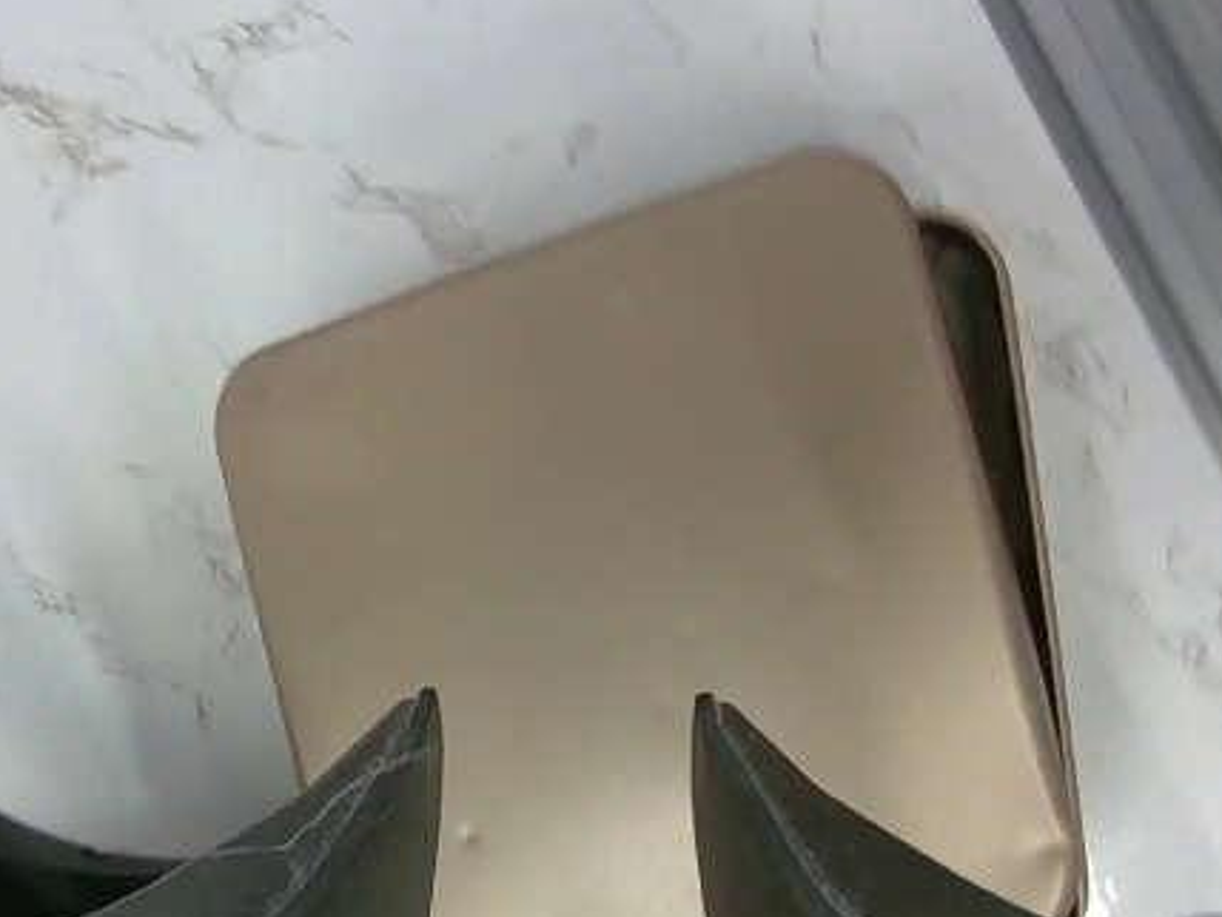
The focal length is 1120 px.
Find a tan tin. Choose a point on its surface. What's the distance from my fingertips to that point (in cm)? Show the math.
Where the fingertips would meet: pixel (561, 727), depth ≈ 14.9 cm
Tan tin: pixel (639, 485), depth ≈ 26.0 cm
Ahead = object depth - fingertip depth = 26.0 - 14.9 = 11.1 cm
Right of the fingertips ≈ 1.7 cm
Down from the fingertips ≈ -4.1 cm
Total distance = √(ahead² + right² + down²) = √(11.1² + 1.7² + (-4.1)²) = 12.0 cm
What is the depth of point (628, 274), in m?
0.26
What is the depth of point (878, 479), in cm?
24.5
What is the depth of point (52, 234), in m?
0.38
